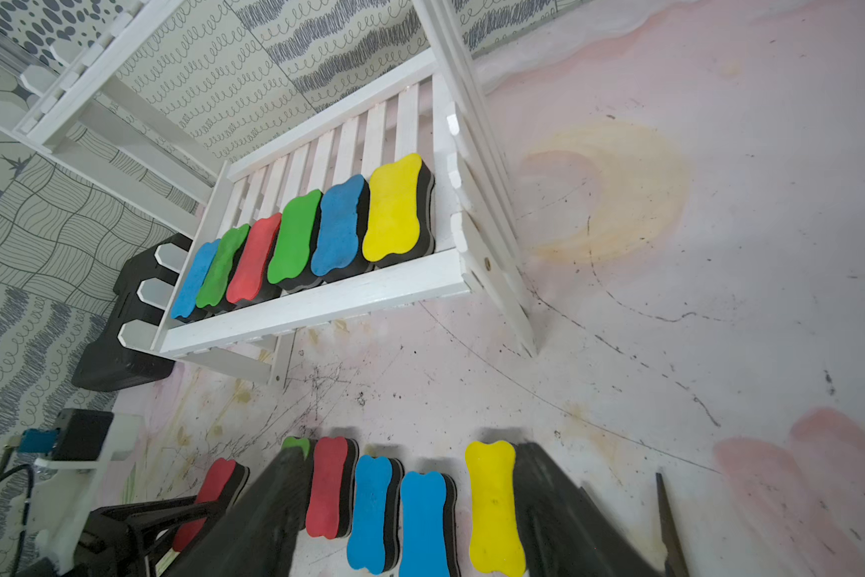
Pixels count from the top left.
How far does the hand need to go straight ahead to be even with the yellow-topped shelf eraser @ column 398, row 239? 11 cm ahead.
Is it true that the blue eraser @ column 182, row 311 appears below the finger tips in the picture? No.
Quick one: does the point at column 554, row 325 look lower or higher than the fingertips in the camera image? In the camera image, the point at column 554, row 325 appears higher than the fingertips.
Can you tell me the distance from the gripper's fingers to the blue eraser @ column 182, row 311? Around 26 cm, I'd say.
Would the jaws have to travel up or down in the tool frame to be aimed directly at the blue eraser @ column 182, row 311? The gripper should go down.
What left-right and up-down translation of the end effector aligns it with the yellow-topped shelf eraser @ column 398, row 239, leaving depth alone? 1 cm to the left and 2 cm up.
